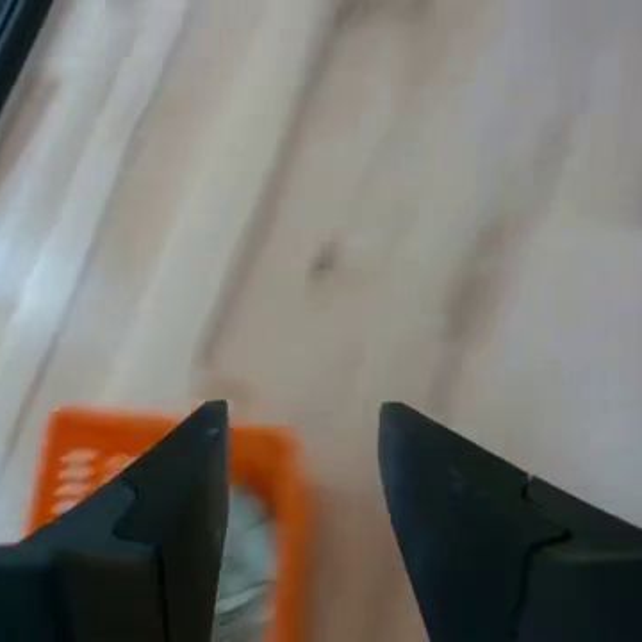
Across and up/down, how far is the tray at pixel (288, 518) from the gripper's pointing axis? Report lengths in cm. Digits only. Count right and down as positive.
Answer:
[0.1, 6.9]
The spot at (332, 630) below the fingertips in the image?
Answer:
yes
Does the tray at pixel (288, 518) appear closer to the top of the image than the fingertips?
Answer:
no
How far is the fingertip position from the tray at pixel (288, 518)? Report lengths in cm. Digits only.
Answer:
9.3
